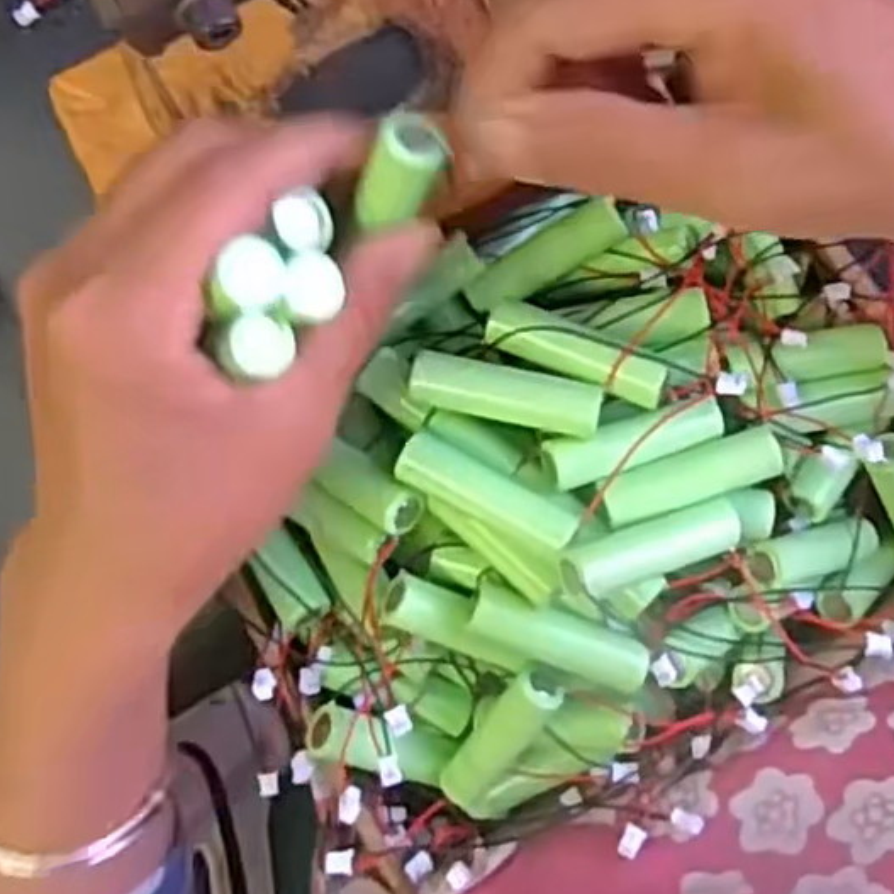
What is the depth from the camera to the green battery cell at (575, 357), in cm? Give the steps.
Opposite edges: (486, 318), (665, 391)
True size across the line of sight ≈ 5.1 cm
Apparent size = sqrt((665 - 486)^2 + (391 - 318)^2) = 193 px
Focal length ≈ 1080 px
Depth = focal length * true size / apparent size = 1080 * 5.1 / 193 = 28.5 cm
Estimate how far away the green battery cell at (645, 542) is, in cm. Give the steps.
Opposite edges: (574, 576), (738, 515)
True size across the line of sight ≈ 4.5 cm
Apparent size = sqrt((738 - 574)^2 + (576 - 515)^2) = 175 px
Depth = focal length * true size / apparent size = 1080 * 4.5 / 175 = 27.8 cm
